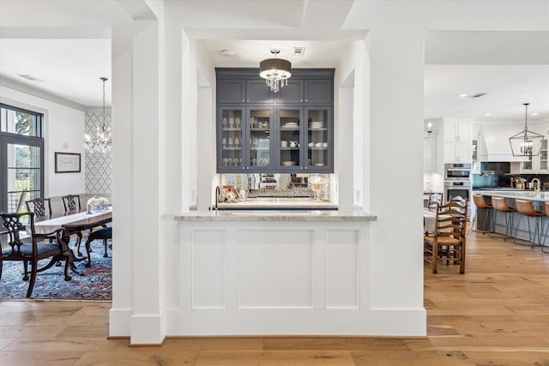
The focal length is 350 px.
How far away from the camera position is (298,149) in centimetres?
502

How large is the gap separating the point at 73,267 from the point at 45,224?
0.69 metres

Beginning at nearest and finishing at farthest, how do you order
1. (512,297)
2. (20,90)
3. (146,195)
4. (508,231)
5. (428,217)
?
(146,195), (512,297), (428,217), (20,90), (508,231)

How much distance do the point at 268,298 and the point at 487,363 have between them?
5.23 ft

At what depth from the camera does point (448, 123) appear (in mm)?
9477

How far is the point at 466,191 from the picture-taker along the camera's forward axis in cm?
960

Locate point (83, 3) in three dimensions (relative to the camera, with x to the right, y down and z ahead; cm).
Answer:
(-145, -136, 267)

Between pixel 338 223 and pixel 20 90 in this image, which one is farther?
pixel 20 90

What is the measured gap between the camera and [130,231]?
2754 mm

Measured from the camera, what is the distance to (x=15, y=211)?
630 centimetres

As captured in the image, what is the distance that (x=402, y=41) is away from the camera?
2744mm

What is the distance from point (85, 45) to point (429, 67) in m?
4.52

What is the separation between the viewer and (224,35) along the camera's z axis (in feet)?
9.38

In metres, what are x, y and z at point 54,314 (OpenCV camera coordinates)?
(-2.06, 1.23, 3.30)

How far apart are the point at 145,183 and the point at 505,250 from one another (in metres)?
6.15

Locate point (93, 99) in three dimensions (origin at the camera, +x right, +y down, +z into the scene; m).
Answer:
(-3.78, -1.75, 7.34)

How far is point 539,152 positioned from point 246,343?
1039cm

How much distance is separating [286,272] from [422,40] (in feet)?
6.93

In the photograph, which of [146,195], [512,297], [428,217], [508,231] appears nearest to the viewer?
[146,195]

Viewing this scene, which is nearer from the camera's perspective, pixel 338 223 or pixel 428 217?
pixel 338 223

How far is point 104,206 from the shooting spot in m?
5.54

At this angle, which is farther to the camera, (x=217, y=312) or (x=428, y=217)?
(x=428, y=217)

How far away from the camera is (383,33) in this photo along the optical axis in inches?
108
